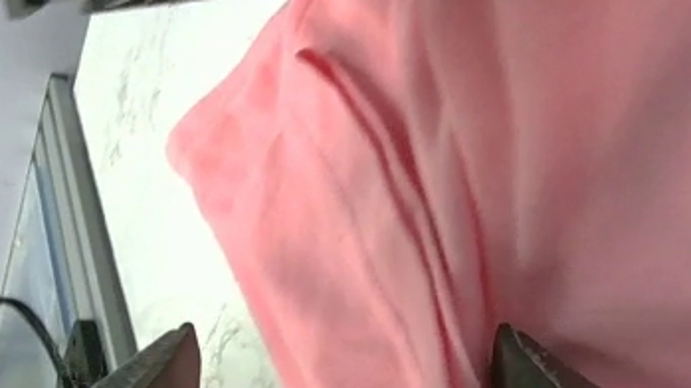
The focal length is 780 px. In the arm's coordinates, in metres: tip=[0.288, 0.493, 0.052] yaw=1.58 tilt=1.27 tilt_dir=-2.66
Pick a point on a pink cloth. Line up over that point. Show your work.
Pink cloth: pixel (678, 147)
Spot straight below the gripper: (425, 347)
Gap right in the picture ≈ 0.054 m
Gap up in the picture ≈ 0.032 m
Picture right, in the arm's axes = (cos(yaw), sin(yaw)) = (cos(1.58), sin(1.58)) = (-0.009, 1.000)
Picture up, in the arm's axes = (-sin(yaw), cos(yaw)) = (-1.000, -0.009)
Move = gap right · picture right + gap up · picture up = 0.054 · (-0.009, 1.000) + 0.032 · (-1.000, -0.009) = (-0.032, 0.054) m
Target = tip + move = (0.288, 0.493) + (-0.032, 0.054) = (0.256, 0.547) m
Distance to move = √((-0.032)² + 0.054²) = 0.063 m
Lined up before the move (within 0.02 m)? 0.063 ≥ 0.02, so no
